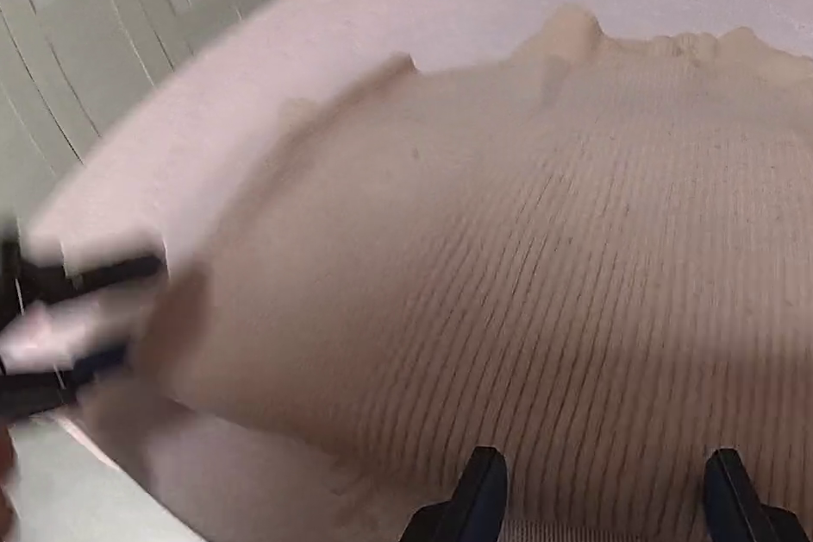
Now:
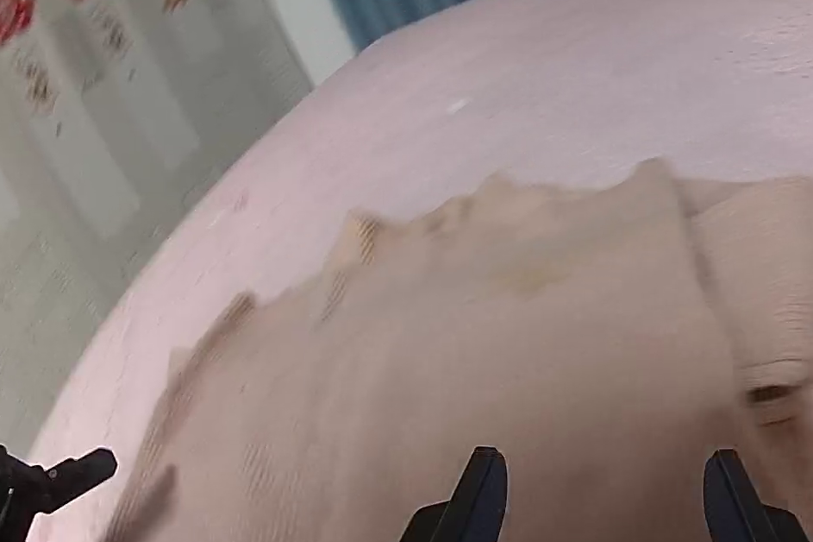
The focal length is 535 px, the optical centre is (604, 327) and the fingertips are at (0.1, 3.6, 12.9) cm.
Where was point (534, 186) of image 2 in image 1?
[797, 56]
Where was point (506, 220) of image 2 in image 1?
[771, 78]
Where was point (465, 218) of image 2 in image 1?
[717, 57]
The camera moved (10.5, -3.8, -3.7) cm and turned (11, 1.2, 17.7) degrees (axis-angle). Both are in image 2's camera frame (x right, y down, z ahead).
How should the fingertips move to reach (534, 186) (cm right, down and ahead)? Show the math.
In image 1: (797, 56)
Lens distortion: noticeable, but triangulation still works here
Without the rotation = (797, 56) rotated by (-11, -1.2, -17.7) degrees = (701, 136)
Shift in x = 701 - 534 = 167 px
Pixels from centre = 701 - 604 = 97 px
Depth = (focal length × move right - pixels from centre × move ahead) / shift = (535 × 10.5 - 97 × (-3.7)) / 167 = (5617.5 - (-358.9)) / 167 = 5976.4 / 167 = 35.8 cm
Right of the camera ≈ -4.8 cm
Down from the camera ≈ -9.7 cm
From the fingertips = (right, down, depth) - fingertips = (-4.8, -9.7, 35.8) - (0.1, 3.6, 12.9) = (-4.9, -13.3, 22.9) cm
Is that point where the fingertips would close? no
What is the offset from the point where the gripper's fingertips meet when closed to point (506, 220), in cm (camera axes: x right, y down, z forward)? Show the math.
In image 1: (771, 78)
Lens distortion: noticeable, but triangulation still works here
Without the rotation = (771, 78) rotated by (-11, -1.2, -17.7) degrees = (685, 160)
Shift in x = 685 - 506 = 179 px
Pixels from centre = 685 - 604 = 81 px
Depth = (focal length × move right - pixels from centre × move ahead) / shift = (535 × 10.5 - 81 × (-3.7)) / 179 = (5617.5 - (-299.7)) / 179 = 5917.2 / 179 = 33.1 cm
Right of the camera ≈ -6.2 cm
Down from the camera ≈ -6.8 cm
From the fingertips = (right, down, depth) - fingertips = (-6.2, -6.8, 33.1) - (0.1, 3.6, 12.9) = (-6.3, -10.4, 20.2) cm
Is that point where the fingertips would close? no
